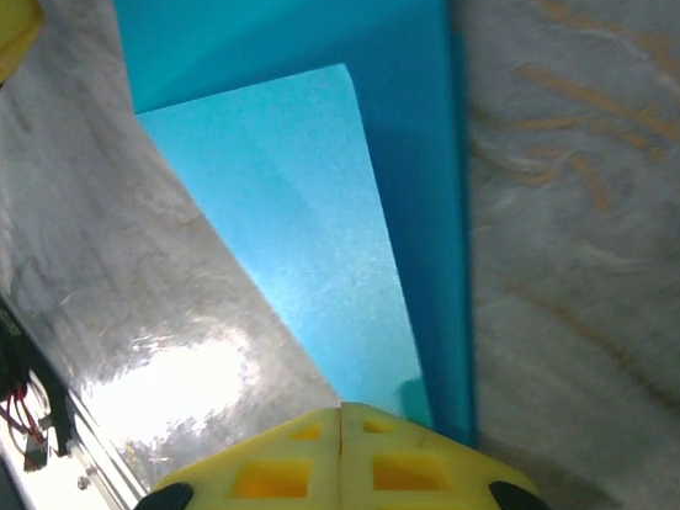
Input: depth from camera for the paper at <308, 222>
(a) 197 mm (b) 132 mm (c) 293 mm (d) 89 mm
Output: (d)
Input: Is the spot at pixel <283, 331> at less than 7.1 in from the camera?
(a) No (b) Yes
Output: (b)
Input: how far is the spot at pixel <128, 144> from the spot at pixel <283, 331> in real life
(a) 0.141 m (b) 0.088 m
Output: (b)
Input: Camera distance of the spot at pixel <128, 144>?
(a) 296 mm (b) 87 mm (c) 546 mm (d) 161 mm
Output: (d)
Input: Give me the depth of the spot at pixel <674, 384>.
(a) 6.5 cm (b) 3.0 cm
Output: (a)
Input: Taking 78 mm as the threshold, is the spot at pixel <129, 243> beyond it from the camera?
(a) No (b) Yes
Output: (b)
